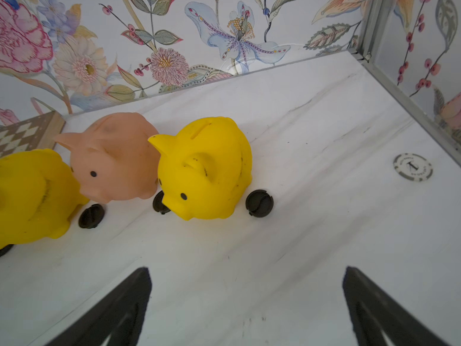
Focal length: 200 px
Question: Should you shift left or right to be lined up with the round chip? Answer in a sentence.
Answer: In this image, the round chip sits on the gripper's right.

Question: Along the tool's pointing axis, how far past the tip is the round chip? Answer in a sentence.
Answer: Counting only the direction the gripper points, the round chip is ahead of the jaw tips by 17.0 centimetres.

